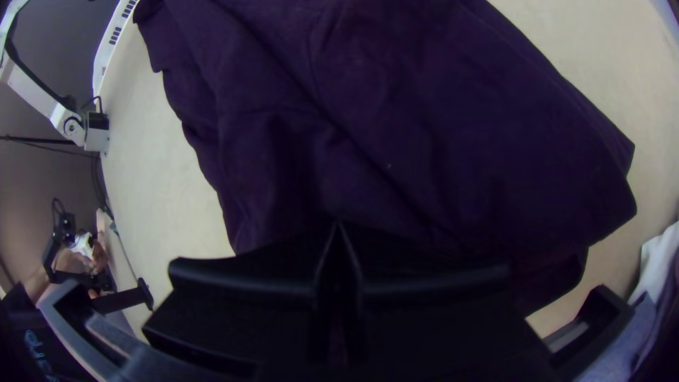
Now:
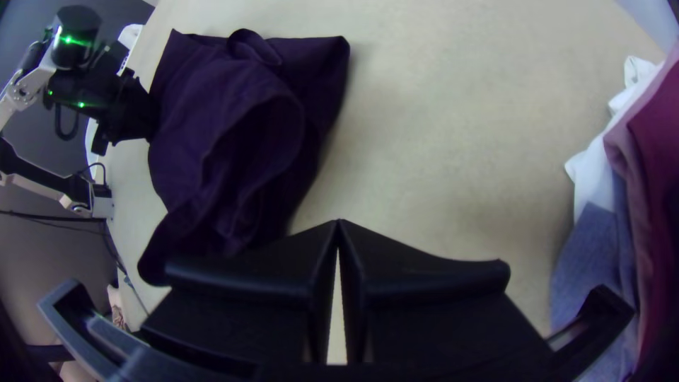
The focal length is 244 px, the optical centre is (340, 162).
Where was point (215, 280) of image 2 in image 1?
on the gripper
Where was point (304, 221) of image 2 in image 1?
hidden
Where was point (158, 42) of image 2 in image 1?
out of view
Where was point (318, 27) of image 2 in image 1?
out of view
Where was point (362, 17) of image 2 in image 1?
out of view
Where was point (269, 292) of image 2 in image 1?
on the gripper
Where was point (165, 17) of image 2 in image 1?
out of view
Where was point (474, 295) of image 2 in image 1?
on the gripper
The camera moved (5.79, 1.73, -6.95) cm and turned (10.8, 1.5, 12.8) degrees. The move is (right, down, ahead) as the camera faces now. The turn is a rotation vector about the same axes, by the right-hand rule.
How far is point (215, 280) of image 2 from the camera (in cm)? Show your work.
Same point in image 1: it moves with the camera, so can't triangulate
Depth by eye ≈ 3.7 cm
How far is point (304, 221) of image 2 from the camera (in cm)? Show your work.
Same point in image 1: hidden, so can't triangulate
Depth by eye ≈ 18.4 cm
